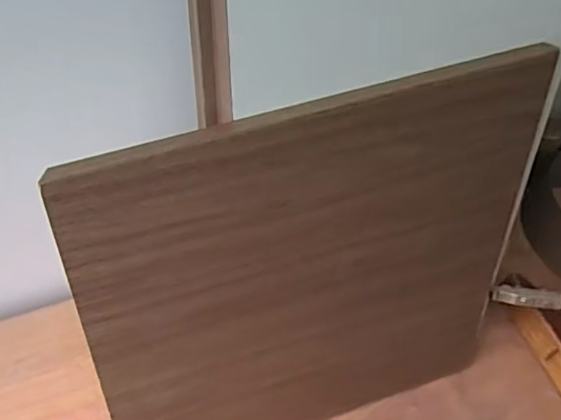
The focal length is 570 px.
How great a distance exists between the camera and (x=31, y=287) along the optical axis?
36.96 inches

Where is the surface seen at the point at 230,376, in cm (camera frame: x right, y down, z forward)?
(-5.7, 18.3, 62.0)

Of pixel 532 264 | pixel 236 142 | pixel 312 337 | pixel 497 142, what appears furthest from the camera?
pixel 532 264

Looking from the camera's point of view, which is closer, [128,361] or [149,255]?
[149,255]

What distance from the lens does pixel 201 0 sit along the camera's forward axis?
45.9 cm

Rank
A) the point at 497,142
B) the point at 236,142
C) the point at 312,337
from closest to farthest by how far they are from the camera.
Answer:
the point at 236,142 → the point at 497,142 → the point at 312,337

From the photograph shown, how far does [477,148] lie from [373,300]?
19.0 cm

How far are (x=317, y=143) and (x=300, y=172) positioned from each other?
0.096ft

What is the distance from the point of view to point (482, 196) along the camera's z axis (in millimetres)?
622

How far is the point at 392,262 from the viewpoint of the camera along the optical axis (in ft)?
2.053

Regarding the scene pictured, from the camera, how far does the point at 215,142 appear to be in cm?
45.9

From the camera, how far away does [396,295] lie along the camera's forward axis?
2.184ft

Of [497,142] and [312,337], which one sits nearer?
[497,142]

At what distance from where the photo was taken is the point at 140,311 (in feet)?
1.689

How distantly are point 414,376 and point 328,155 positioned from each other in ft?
1.319

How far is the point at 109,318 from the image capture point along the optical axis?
0.497m

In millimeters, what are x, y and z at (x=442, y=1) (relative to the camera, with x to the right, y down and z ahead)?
(149, -198, 598)

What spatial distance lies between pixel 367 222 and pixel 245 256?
12.4 cm

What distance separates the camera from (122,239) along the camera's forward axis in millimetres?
459

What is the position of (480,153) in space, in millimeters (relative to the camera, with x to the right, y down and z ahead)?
(180, -51, 581)

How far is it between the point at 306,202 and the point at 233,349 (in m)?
0.183

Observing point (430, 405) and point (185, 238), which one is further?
point (430, 405)

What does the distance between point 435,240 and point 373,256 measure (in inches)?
2.84
